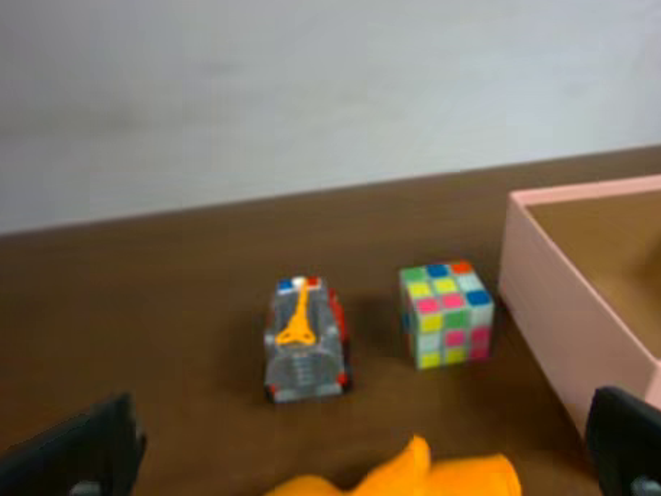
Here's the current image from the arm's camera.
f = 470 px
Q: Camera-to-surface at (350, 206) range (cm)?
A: 59.4 cm.
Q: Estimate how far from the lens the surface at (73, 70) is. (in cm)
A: 53.8 cm.
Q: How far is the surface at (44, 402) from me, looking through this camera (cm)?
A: 37.9 cm.
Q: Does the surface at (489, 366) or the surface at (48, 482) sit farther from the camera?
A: The surface at (489, 366).
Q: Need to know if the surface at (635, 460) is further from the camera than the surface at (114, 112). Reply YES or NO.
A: NO.
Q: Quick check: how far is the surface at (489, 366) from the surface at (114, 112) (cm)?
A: 49.5 cm.
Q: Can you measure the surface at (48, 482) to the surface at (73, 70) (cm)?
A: 57.3 cm.
